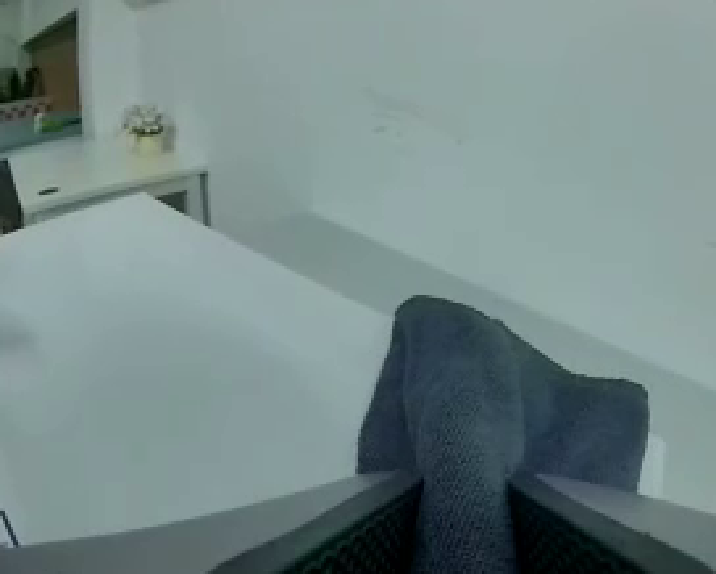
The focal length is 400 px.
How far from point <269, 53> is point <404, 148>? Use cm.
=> about 49.4 cm
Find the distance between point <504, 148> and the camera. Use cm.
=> about 59.2 cm
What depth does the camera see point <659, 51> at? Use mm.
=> about 375 mm
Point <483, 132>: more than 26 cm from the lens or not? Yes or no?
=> yes
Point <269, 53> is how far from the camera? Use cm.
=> about 94.1 cm
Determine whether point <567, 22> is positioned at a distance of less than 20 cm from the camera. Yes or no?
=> no
